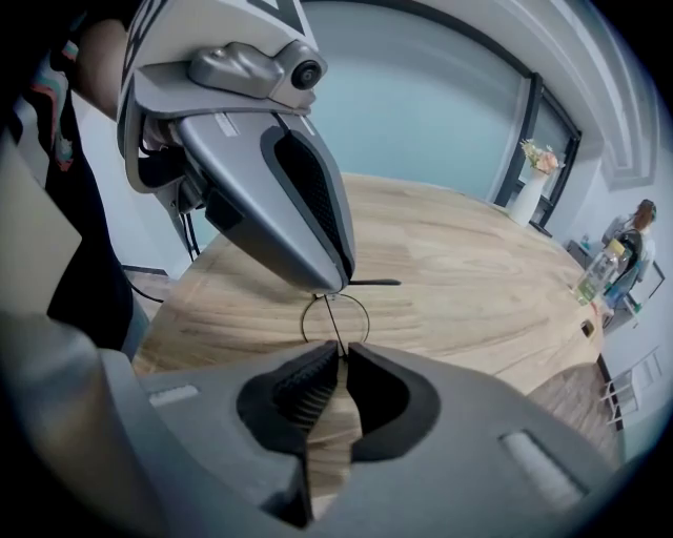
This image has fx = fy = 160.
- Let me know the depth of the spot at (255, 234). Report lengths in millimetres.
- 78 millimetres
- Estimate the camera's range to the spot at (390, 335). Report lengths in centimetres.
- 12.0 centimetres
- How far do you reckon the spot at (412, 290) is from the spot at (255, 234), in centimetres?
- 15.2 centimetres
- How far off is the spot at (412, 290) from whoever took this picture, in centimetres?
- 15.7 centimetres
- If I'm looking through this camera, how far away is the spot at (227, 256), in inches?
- 6.9 inches
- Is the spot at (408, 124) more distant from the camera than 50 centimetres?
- yes
